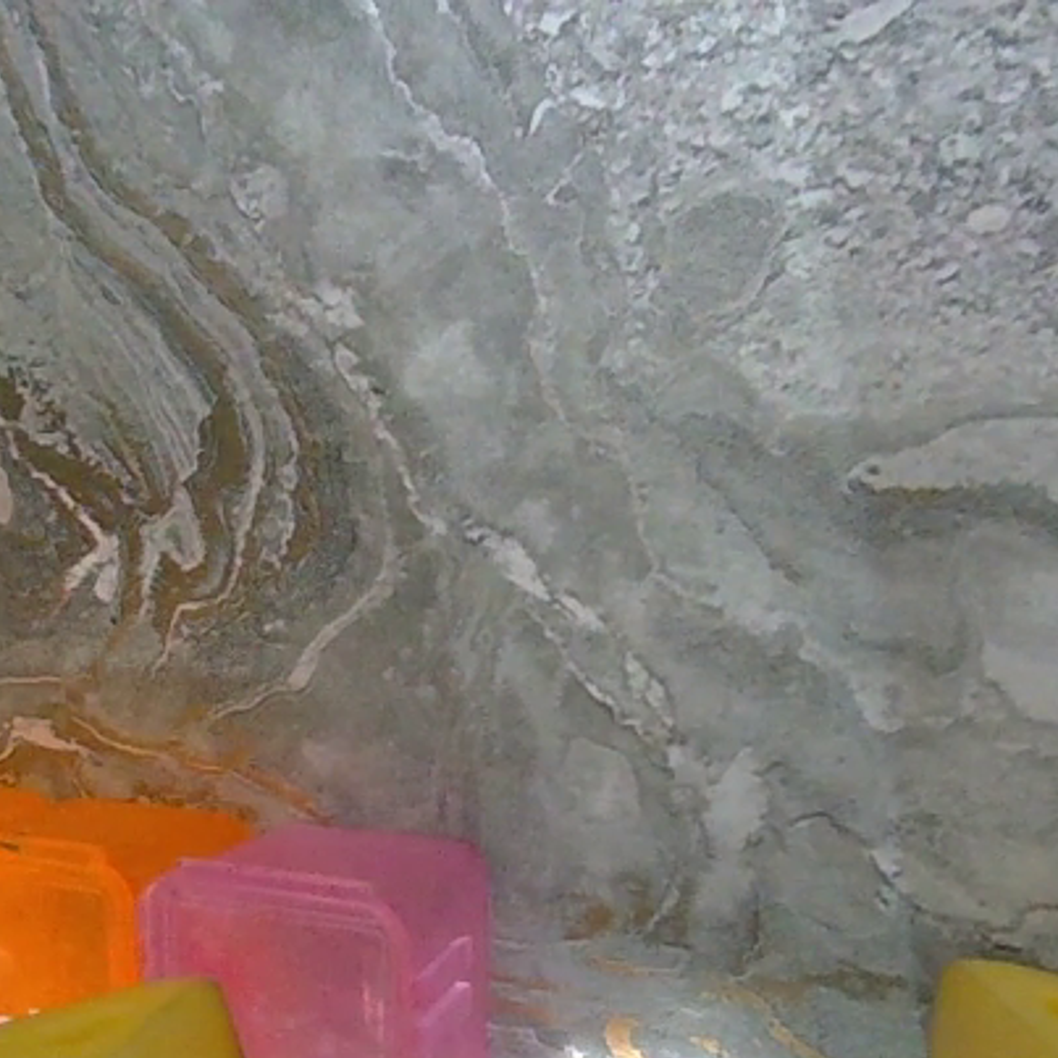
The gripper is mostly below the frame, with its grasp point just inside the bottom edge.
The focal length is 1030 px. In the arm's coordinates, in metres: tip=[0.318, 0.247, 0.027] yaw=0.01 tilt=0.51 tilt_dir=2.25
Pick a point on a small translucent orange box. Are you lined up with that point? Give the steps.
Small translucent orange box: at (40, 920)
Where the gripper would land: (617, 971)
Error right in the picture: about -0.055 m
Error up in the picture: about 0.007 m
Picture right, in the arm's axes = (cos(yaw), sin(yaw)) = (cos(0.01), sin(0.01)) = (1.000, 0.010)
Picture up, in the arm's axes = (-sin(yaw), cos(yaw)) = (-0.010, 1.000)
Move = error right * picture right + error up * picture up = -0.055 * (1.000, 0.010) + 0.007 * (-0.010, 1.000) = (-0.055, 0.006) m
Goal = tip + move = (0.318, 0.247) + (-0.055, 0.006) = (0.263, 0.253) m
Length of the move = sqrt((-0.055)^2 + 0.006^2) = 0.055 m
Lined up (within 0.02 m)? 0.055 >= 0.02, so no
